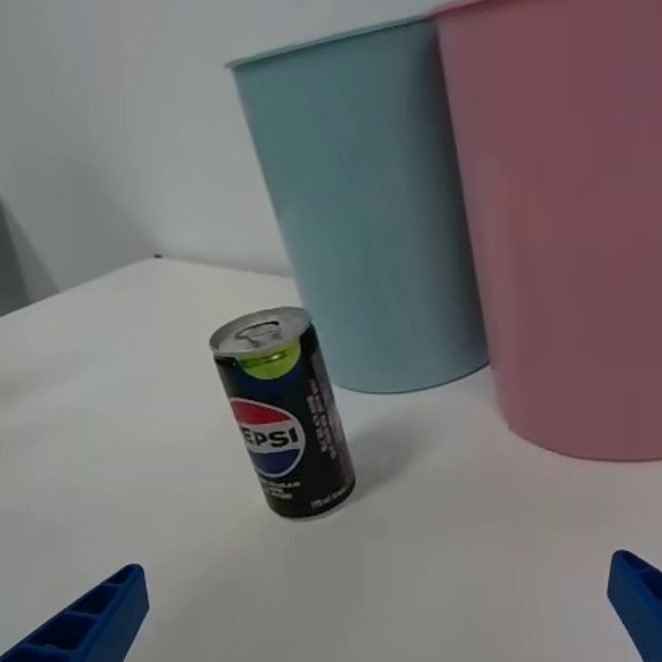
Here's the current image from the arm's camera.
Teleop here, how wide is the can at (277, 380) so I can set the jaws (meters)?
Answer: 0.048 m
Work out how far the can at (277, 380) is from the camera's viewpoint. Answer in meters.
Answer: 0.292 m
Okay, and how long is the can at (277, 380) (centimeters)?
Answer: 10.9 cm
